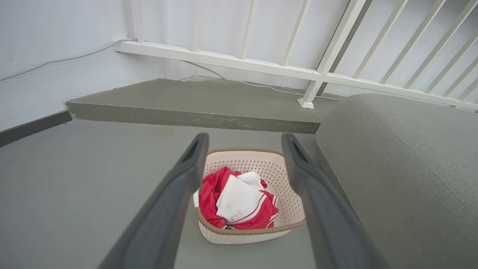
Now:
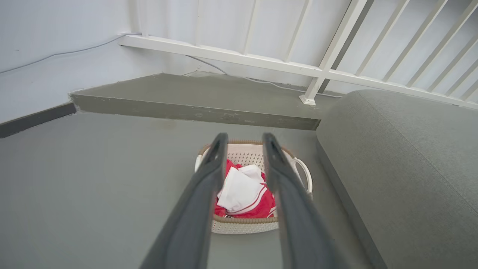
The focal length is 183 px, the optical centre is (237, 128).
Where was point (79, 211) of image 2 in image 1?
[75, 223]
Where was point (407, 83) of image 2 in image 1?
[405, 85]
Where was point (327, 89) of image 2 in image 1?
[325, 91]
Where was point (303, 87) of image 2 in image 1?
[301, 90]
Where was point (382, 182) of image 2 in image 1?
[383, 189]
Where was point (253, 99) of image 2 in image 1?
[251, 104]
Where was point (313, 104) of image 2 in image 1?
[311, 107]
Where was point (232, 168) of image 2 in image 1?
[231, 175]
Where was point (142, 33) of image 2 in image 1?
[138, 39]
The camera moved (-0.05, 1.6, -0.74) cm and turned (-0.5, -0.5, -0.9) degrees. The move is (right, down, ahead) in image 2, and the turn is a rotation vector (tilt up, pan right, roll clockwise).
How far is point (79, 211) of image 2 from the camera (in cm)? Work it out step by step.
Same point in image 1: (75, 223)
Lens distortion: too large to triangulate
Depth by eye ≈ 43.2 cm
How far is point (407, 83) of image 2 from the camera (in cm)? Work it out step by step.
Same point in image 1: (405, 85)
Lens distortion: too large to triangulate
Depth by eye ≈ 99.4 cm
